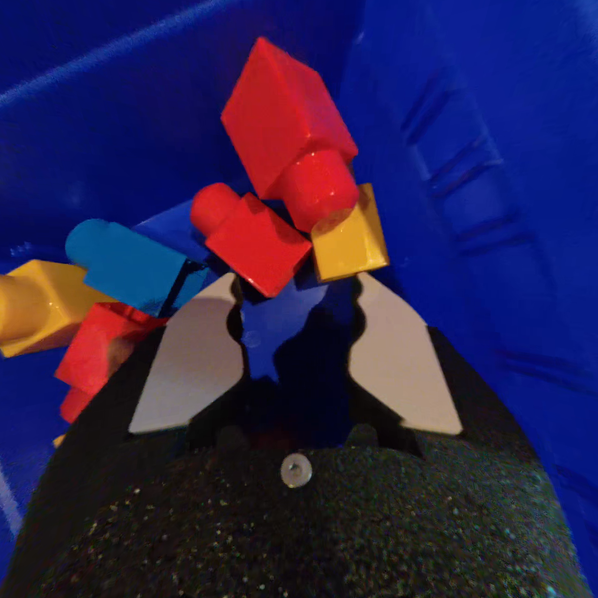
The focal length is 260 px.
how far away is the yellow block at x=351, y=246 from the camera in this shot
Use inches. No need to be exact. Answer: about 4in
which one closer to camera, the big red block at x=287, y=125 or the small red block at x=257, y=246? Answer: the big red block
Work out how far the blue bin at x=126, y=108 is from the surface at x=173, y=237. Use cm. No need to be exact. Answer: about 7cm
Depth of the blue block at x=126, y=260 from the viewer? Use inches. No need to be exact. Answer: about 5in
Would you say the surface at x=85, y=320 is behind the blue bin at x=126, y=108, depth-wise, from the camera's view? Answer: yep
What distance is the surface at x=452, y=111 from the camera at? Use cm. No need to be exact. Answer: about 7cm
